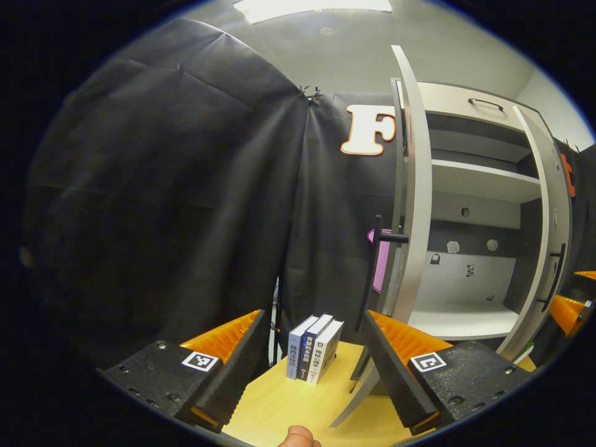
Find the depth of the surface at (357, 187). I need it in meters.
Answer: About 0.728 meters.
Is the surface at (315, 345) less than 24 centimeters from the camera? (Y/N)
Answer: N.
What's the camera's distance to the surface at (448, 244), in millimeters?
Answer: About 509 millimeters.
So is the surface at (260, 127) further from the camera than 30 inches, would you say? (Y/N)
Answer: N.
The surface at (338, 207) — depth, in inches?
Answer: About 30.0 inches.
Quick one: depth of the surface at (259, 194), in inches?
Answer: About 24.8 inches.
